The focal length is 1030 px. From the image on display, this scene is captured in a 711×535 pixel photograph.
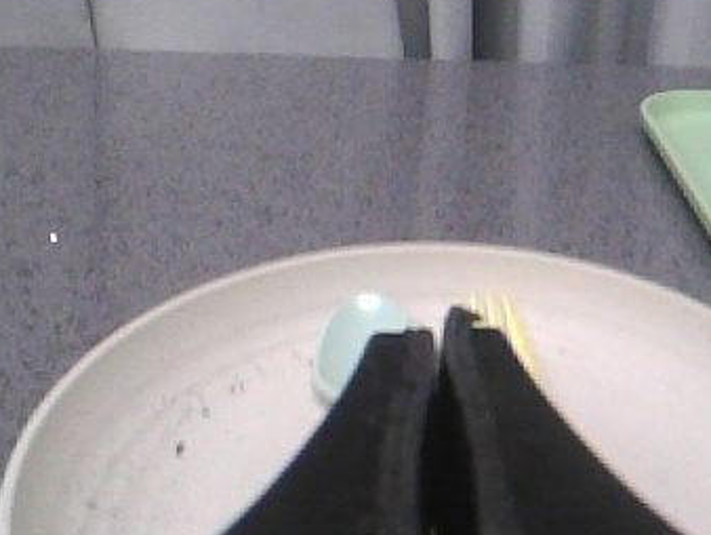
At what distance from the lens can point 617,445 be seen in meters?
0.290

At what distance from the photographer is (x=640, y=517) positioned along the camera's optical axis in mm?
79

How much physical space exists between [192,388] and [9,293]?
4.16 inches

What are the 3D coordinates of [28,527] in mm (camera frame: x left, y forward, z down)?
(68, 231, 54)

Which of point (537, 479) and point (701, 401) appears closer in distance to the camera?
point (537, 479)

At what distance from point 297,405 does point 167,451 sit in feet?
0.131

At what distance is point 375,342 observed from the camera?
0.385 ft

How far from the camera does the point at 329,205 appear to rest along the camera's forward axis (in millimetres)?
439

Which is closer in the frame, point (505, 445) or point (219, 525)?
point (505, 445)

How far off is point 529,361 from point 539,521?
245mm

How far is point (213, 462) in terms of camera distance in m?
0.281

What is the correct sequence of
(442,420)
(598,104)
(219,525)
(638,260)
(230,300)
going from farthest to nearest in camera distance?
(598,104)
(638,260)
(230,300)
(219,525)
(442,420)

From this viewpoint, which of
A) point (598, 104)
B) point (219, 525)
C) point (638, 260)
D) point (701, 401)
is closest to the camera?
point (219, 525)

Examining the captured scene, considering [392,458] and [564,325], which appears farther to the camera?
[564,325]

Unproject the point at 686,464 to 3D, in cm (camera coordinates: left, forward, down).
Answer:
(-8.9, 28.0, 5.3)

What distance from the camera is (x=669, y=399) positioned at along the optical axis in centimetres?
29.9

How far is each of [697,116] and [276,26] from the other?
0.884ft

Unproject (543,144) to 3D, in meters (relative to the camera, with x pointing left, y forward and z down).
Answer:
(-0.094, 0.507, -0.061)

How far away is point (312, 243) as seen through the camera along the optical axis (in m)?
0.408

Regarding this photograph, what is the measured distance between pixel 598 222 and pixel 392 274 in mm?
126

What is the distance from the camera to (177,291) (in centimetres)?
37.2

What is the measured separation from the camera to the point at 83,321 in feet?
1.162

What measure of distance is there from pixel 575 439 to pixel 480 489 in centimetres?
1.2
